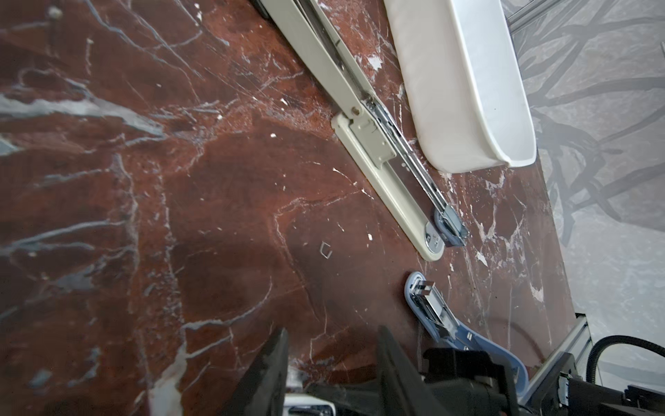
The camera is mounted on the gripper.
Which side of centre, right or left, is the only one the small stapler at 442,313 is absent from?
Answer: left
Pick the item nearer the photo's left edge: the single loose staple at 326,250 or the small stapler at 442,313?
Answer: the single loose staple
